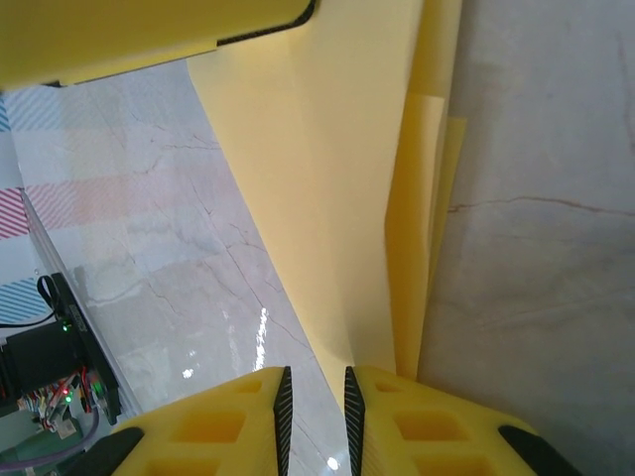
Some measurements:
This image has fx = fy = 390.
Aligning with the layered paper at (328,197). Lateral correction? Vertical correction? In cm, please. Round it. Answer in JSON. Use signs: + is right and up.
Answer:
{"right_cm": 0, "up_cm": 4}
